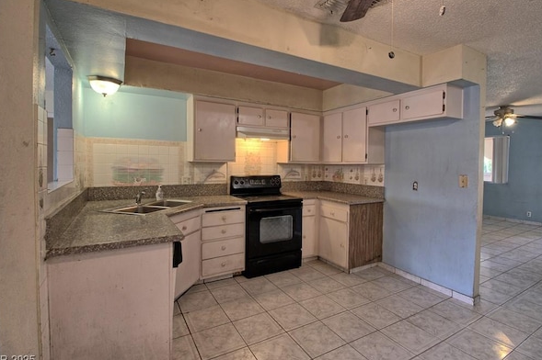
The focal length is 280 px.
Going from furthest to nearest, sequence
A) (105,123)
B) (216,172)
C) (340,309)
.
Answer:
(216,172), (105,123), (340,309)

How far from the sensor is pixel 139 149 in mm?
3281

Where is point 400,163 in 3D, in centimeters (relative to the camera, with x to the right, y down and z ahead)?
(162, -21, 342)

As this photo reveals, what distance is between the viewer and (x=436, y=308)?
264 cm

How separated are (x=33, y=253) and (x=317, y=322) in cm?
203

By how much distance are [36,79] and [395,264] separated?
3.79 meters

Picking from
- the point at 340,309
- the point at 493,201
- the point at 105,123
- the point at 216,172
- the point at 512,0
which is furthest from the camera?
the point at 493,201

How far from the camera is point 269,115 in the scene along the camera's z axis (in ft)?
12.2

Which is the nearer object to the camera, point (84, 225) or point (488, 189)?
point (84, 225)

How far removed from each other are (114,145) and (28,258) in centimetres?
208

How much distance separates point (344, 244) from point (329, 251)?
30 centimetres

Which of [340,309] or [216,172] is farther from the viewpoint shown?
[216,172]

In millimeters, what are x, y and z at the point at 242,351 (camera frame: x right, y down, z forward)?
(-204, 1239, 2031)

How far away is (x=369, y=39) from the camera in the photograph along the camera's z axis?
234 cm

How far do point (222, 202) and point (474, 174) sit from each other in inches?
103

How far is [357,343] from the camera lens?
2.11m

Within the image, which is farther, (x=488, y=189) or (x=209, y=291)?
(x=488, y=189)

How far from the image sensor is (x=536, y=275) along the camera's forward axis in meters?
3.40

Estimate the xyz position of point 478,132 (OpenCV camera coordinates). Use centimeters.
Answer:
(203, -46, 265)

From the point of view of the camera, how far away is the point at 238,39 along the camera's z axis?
1.80m

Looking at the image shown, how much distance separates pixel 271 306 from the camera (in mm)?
2649

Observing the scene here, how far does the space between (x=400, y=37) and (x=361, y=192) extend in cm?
215

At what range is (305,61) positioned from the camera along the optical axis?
2.10m
